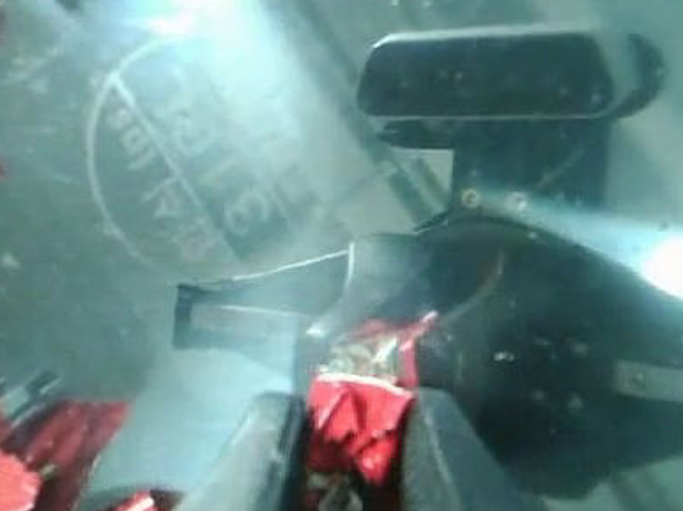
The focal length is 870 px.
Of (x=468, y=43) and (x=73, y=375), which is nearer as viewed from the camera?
(x=468, y=43)

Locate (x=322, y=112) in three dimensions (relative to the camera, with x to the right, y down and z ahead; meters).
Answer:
(-0.003, -0.021, 0.125)

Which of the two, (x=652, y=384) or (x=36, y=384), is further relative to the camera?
(x=36, y=384)

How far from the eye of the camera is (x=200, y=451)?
0.138 metres

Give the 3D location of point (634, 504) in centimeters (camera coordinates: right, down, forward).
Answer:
(4.2, 3.5, 12.6)

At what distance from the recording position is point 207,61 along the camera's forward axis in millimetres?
127

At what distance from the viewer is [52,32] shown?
131 millimetres

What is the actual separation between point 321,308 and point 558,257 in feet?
0.115

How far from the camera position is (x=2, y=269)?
0.141 meters

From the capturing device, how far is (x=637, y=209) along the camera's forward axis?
4.67 inches

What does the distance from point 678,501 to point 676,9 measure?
0.068 meters

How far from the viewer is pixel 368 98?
0.404 ft

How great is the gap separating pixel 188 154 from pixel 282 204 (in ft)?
0.052

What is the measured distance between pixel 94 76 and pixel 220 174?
2.4cm

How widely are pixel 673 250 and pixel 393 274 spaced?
0.039 meters

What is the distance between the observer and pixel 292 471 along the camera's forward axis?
97mm

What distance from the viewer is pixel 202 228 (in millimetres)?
132

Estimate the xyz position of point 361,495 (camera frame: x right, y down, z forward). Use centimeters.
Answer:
(0.3, 3.0, 11.0)

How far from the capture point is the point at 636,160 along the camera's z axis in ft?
0.385
